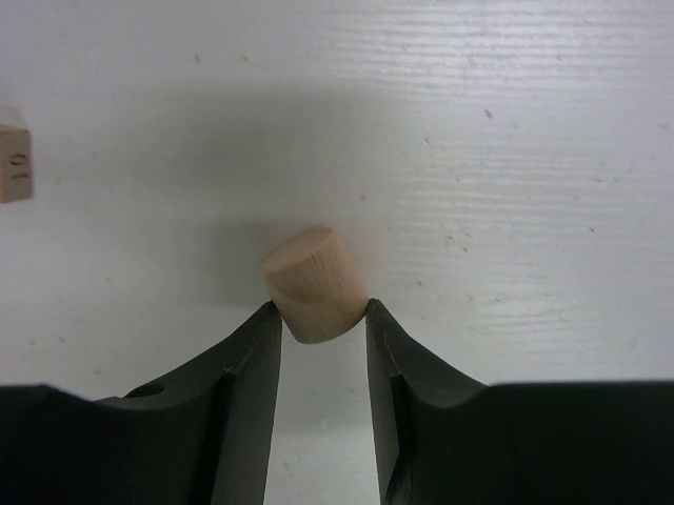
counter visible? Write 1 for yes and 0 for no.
1

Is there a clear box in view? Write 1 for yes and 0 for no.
0

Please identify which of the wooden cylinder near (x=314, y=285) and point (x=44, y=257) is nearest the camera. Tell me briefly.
It's the wooden cylinder near (x=314, y=285).

